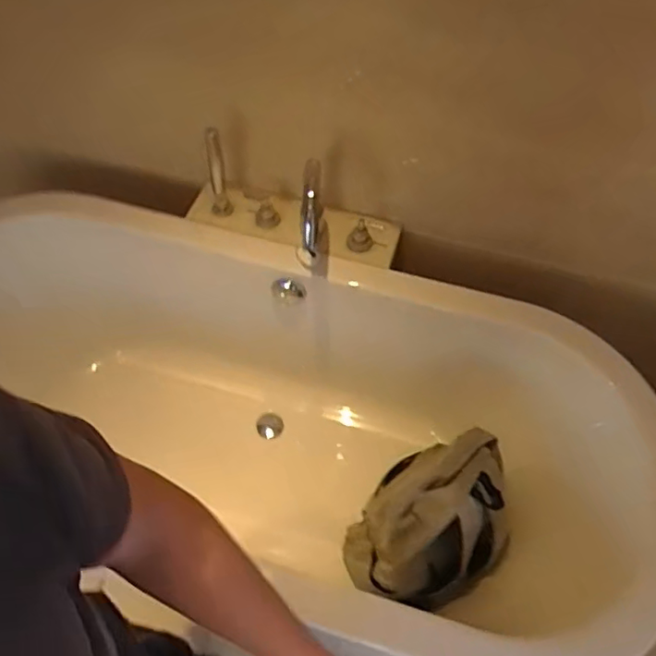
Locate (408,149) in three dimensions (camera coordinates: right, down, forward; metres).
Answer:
(0.176, -0.390, 1.304)

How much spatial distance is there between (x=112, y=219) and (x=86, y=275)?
0.14 meters

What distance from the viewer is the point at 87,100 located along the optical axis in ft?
4.33

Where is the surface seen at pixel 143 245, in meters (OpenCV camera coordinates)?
(-0.373, -0.167, 1.209)

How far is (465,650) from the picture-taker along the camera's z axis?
867 millimetres

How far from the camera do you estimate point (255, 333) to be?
52.81 inches

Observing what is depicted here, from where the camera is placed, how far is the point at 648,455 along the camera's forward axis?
1.20 meters

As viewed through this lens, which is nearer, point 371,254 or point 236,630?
point 236,630

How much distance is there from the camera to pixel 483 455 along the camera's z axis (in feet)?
3.58

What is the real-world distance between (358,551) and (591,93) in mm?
1007

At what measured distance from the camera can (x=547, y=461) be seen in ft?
4.21

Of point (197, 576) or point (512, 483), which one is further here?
point (512, 483)

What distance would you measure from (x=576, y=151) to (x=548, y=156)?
0.181 ft

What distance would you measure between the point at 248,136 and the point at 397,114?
0.39m

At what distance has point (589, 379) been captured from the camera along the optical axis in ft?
3.92

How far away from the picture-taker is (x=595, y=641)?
2.842ft

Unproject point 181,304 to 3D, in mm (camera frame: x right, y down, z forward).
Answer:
(-321, -52, 1309)

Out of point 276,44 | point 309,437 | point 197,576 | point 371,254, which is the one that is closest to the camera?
point 197,576

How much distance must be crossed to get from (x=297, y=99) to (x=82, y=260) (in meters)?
0.56

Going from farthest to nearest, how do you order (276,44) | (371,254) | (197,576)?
(371,254)
(276,44)
(197,576)

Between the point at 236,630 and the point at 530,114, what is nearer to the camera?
the point at 236,630

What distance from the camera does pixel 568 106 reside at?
1162 millimetres

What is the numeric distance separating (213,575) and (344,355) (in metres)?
0.89
